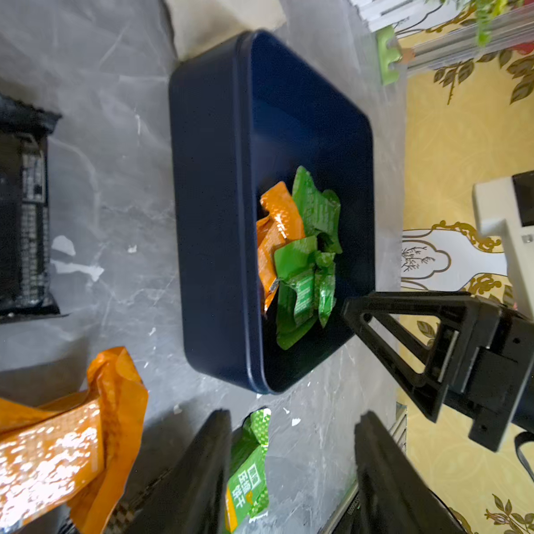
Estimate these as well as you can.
- the green packet along-axis offset from the fingertips (inches): 2.5
- gripper-frame offset to the box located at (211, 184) (inches): left by 1.6, up by 1.9, forward by 3.8
- side shift to align with the green packet (inches): left by 1.1
- the green packet offset above or below gripper aim (wrist camera) (inches): down by 5.1
